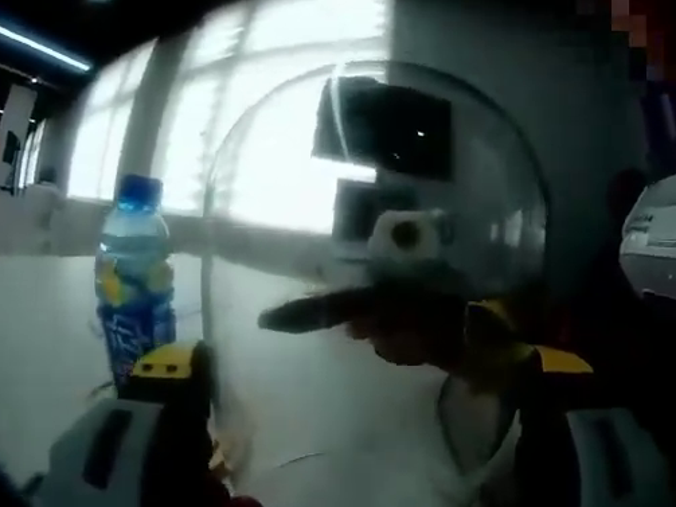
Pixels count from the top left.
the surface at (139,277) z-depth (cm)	17
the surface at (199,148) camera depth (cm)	172
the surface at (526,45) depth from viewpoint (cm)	94
